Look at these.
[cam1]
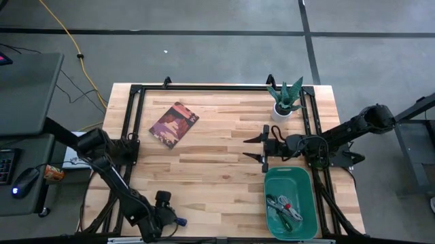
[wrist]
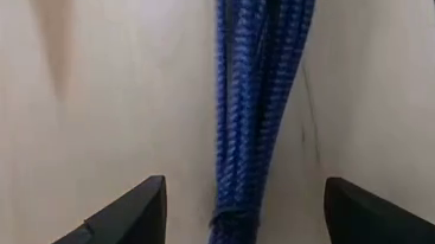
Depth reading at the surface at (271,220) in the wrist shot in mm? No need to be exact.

129

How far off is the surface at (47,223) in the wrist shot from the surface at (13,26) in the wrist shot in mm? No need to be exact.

66

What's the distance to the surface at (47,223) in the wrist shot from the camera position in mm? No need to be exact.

126

